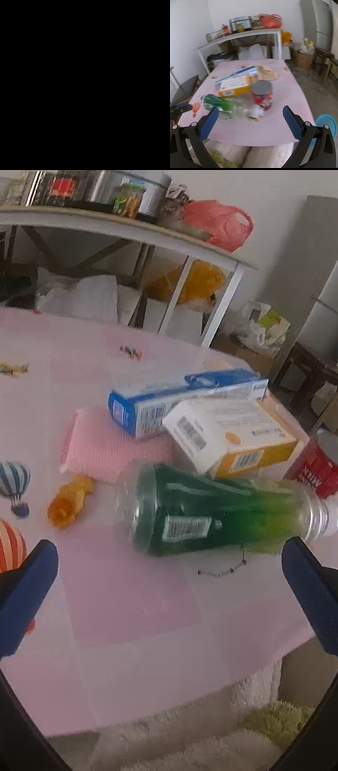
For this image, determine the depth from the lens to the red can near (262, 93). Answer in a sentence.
The red can near (262, 93) has a depth from the camera of 21.1 cm.
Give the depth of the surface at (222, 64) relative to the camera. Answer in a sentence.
Seen from the camera, the surface at (222, 64) lies at a depth of 69.6 cm.
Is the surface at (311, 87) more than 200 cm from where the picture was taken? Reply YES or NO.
NO
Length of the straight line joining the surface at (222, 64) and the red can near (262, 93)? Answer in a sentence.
The Euclidean distance from the surface at (222, 64) to the red can near (262, 93) measures 61.6 cm.
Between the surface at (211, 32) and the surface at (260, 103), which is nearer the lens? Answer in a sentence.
Weighing the surface at (260, 103) against the surface at (211, 32) for camera distance, the nearer is the surface at (260, 103).
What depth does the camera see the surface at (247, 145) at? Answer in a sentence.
The distance between the camera and the surface at (247, 145) comes out to 17.5 cm.
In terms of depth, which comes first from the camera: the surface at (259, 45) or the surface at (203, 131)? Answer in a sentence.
When the surface at (259, 45) and the surface at (203, 131) are compared by distance to the camera, the closer is the surface at (203, 131).
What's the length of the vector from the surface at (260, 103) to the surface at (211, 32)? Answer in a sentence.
The Euclidean distance from the surface at (260, 103) to the surface at (211, 32) measures 238.9 cm.
